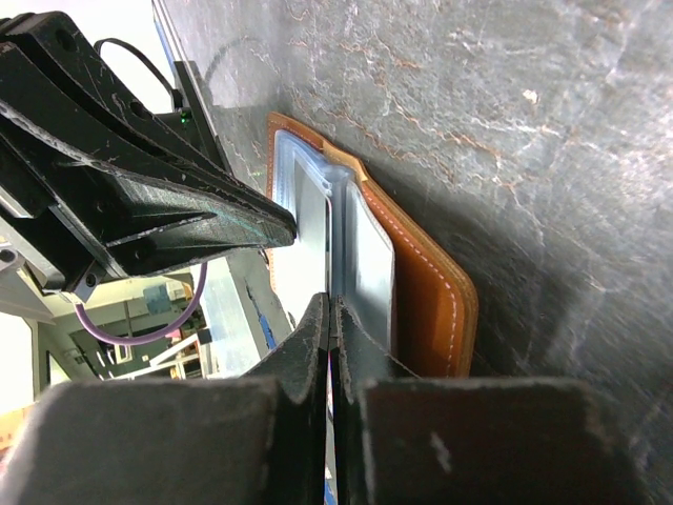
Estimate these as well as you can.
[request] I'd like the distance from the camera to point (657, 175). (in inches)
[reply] 2.4 in
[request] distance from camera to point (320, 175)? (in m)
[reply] 0.145 m
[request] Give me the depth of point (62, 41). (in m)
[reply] 0.153 m
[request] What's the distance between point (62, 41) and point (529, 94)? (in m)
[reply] 0.165 m
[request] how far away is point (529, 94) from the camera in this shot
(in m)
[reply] 0.077 m
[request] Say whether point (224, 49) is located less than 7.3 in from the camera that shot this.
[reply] no
